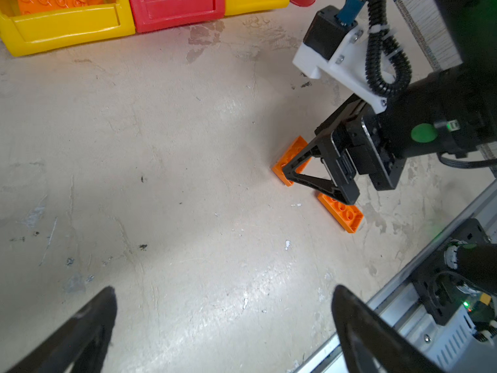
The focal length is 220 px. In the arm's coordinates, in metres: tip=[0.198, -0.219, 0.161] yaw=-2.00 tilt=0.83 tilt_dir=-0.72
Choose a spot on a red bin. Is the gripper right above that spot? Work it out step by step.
Red bin: pixel (164, 12)
Spot straight below the gripper: (178, 267)
Gap right in the picture ≈ -0.035 m
Gap up in the picture ≈ 0.263 m
Picture right, in the arm's axes = (cos(yaw), sin(yaw)) = (cos(-2.00), sin(-2.00)) = (-0.416, -0.909)
Picture up, in the arm's axes = (-sin(yaw), cos(yaw)) = (0.909, -0.416)
Move = gap right × picture right + gap up × picture up = -0.035 × (-0.416, -0.909) + 0.263 × (0.909, -0.416) = (0.254, -0.078) m
Target = tip + move = (0.198, -0.219) + (0.254, -0.078) = (0.452, -0.297) m
Length of the move = √(0.254² + (-0.078)²) = 0.266 m
Lined up (within 0.02 m)? 0.266 ≥ 0.02, so no
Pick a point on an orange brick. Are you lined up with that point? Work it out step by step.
Orange brick: pixel (346, 213)
Spot straight below the gripper: (178, 267)
Gap right in the picture ≈ 0.218 m
Gap up in the picture ≈ 0.057 m
Picture right, in the arm's axes = (cos(yaw), sin(yaw)) = (cos(-2.00), sin(-2.00)) = (-0.416, -0.909)
Picture up, in the arm's axes = (-sin(yaw), cos(yaw)) = (0.909, -0.416)
Move = gap right × picture right + gap up × picture up = 0.218 × (-0.416, -0.909) + 0.057 × (0.909, -0.416) = (-0.039, -0.222) m
Target = tip + move = (0.198, -0.219) + (-0.039, -0.222) = (0.159, -0.441) m
Length of the move = √((-0.039)² + (-0.222)²) = 0.225 m
Lined up (within 0.02 m)? 0.225 ≥ 0.02, so no
